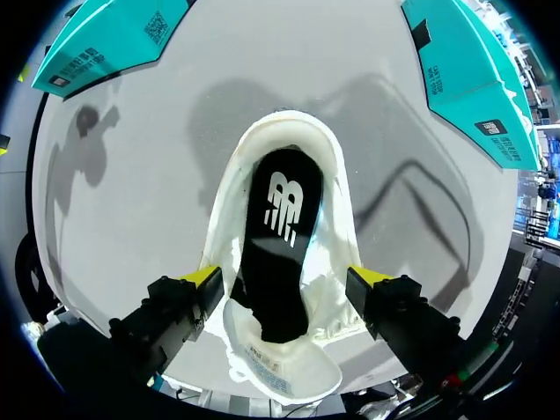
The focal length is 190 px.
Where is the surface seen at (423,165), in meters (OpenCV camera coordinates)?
(0.193, -0.058, 0.191)

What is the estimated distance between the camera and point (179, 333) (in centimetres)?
5.6

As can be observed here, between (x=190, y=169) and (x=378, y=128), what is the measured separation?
0.719ft

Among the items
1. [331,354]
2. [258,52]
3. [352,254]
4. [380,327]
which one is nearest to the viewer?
[380,327]

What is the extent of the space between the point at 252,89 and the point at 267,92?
1.7 cm

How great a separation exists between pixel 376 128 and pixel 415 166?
0.074 metres

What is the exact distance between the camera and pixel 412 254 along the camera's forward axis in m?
0.209

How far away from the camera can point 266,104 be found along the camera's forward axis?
17.6 centimetres

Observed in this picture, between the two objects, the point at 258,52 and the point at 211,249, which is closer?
the point at 211,249

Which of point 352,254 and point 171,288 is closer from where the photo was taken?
point 171,288

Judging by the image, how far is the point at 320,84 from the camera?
174 millimetres

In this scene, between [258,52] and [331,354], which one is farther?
[331,354]

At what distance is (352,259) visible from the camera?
110mm

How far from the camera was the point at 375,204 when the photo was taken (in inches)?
7.74

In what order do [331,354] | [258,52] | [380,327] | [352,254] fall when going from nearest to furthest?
[380,327] < [352,254] < [258,52] < [331,354]

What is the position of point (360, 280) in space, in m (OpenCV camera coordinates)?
(0.042, 0.037, 0.087)

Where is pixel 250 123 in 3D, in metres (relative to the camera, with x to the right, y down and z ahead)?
(-0.031, -0.090, 0.179)

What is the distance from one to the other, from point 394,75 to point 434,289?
13.93 inches

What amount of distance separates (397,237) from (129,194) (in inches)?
13.76

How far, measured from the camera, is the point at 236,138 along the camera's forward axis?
0.181 meters

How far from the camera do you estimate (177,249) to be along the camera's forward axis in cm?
19.6

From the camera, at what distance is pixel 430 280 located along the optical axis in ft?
0.722

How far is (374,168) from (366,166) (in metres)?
0.011
